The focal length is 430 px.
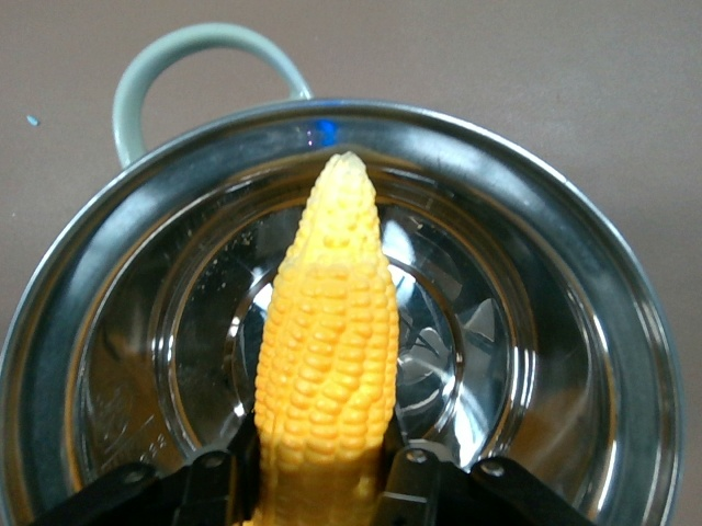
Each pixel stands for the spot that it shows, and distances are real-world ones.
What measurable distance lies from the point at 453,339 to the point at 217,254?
0.14m

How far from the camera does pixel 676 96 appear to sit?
26.1 centimetres

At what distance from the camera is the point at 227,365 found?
235 mm

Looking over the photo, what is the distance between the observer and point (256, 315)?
23.9cm

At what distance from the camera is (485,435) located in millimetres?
218

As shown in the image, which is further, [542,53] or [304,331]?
[542,53]

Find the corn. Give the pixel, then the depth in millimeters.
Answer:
(330, 350), 117 millimeters

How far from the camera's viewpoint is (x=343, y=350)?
0.386 ft

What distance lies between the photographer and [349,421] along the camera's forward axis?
0.12 m

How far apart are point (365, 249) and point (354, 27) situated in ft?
0.64

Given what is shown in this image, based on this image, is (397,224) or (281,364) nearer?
(281,364)

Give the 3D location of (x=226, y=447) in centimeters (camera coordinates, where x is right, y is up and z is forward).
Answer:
(-3.8, -5.5, 12.8)

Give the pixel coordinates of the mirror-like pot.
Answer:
(615, 297)

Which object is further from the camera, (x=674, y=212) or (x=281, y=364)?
(x=674, y=212)

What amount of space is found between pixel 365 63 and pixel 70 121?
0.19m

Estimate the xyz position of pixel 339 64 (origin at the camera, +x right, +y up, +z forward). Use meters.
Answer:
(-0.009, 0.123, 0.259)

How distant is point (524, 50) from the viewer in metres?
0.26

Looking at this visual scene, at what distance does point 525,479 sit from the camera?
103 millimetres

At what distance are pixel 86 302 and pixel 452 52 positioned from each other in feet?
0.78
